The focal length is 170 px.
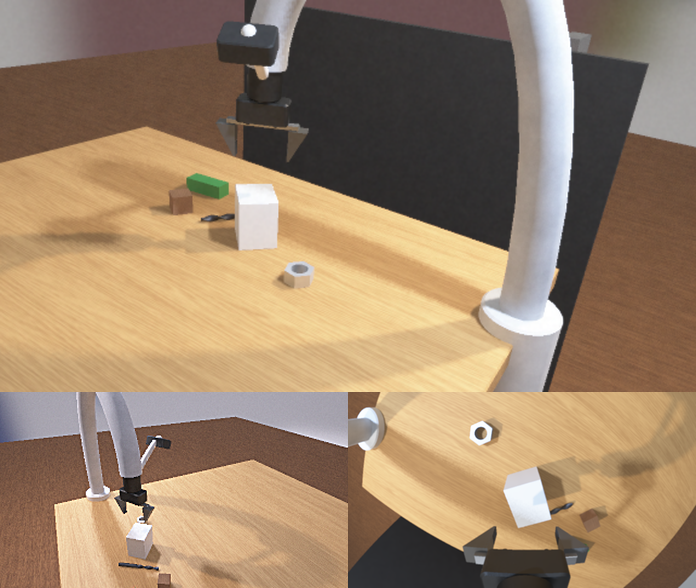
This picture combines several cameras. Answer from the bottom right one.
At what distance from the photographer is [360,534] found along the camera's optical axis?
1.43m

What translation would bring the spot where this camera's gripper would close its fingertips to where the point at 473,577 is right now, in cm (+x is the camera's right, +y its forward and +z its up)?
(-20.6, 43.0, -32.2)

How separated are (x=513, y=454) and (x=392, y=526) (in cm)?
66.0

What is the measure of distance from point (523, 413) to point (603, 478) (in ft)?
0.59

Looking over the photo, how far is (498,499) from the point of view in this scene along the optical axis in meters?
0.29

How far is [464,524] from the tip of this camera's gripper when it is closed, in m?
0.18

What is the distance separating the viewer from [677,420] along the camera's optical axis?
0.23 m

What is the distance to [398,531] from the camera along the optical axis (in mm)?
560

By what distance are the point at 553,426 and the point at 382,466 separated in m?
0.35

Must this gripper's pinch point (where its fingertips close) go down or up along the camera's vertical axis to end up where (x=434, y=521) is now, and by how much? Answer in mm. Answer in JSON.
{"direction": "down", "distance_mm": 22}

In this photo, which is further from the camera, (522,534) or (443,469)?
(522,534)

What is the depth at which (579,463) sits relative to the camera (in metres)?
0.27

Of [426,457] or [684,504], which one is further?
[684,504]

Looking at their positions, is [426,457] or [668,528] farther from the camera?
[668,528]

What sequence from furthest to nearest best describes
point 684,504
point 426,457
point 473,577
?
point 473,577
point 684,504
point 426,457

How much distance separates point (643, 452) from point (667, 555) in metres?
2.40

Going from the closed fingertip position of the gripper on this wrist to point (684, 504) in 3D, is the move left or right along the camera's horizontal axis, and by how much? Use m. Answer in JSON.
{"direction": "right", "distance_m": 0.452}

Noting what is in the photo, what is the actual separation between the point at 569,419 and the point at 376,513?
6.467 ft

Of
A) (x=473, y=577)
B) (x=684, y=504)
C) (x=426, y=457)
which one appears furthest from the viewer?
(x=473, y=577)

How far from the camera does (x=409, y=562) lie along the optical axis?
490 millimetres

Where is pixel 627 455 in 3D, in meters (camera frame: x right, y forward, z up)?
(0.196, 0.261, 0.065)

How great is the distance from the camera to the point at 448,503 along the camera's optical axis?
0.30 meters

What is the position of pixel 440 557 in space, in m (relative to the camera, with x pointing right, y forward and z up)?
(-0.342, 0.598, -0.283)

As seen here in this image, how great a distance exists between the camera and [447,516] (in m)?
0.31

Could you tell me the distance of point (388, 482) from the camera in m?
0.28

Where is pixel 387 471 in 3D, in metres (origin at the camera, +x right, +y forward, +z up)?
(-0.286, 0.271, 0.039)

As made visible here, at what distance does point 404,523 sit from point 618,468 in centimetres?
81.4
